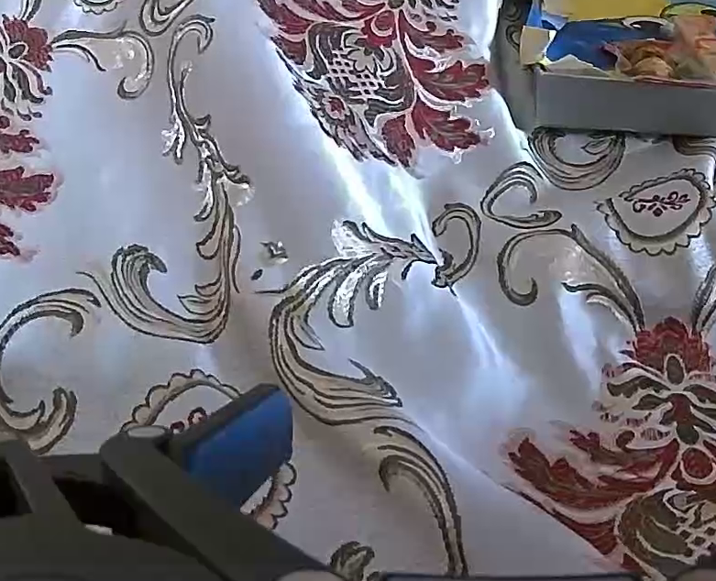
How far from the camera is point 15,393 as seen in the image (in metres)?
0.220

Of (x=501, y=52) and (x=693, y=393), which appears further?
(x=501, y=52)

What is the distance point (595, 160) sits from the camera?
0.382 m

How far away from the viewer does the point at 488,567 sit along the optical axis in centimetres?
18.9

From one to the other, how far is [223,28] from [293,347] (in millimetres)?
181

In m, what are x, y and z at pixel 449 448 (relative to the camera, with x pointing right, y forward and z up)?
(0.032, 0.245, -0.059)

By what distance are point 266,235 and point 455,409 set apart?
0.110 meters

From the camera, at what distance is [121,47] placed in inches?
14.14

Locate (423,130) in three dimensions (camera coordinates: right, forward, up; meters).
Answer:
(0.036, 0.383, 0.092)

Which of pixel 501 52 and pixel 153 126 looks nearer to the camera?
pixel 153 126

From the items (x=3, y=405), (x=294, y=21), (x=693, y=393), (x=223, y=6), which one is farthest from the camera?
(x=294, y=21)

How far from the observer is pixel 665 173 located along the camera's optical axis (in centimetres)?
35.5

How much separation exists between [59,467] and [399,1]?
381 mm

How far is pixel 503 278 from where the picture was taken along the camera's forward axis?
1.043ft

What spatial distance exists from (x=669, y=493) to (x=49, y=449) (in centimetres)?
22.4

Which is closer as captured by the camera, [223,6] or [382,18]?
[223,6]

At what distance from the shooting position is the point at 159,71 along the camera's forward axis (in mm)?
347

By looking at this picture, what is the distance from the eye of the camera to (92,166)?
311 mm

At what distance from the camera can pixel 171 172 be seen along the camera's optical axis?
327 mm

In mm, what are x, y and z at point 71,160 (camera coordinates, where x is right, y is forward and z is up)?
(-141, 305, 58)

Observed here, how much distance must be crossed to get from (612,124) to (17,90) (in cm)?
33.9

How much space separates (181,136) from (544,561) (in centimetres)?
25.8

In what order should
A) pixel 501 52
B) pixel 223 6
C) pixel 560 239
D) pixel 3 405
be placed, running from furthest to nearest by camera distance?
1. pixel 501 52
2. pixel 223 6
3. pixel 560 239
4. pixel 3 405
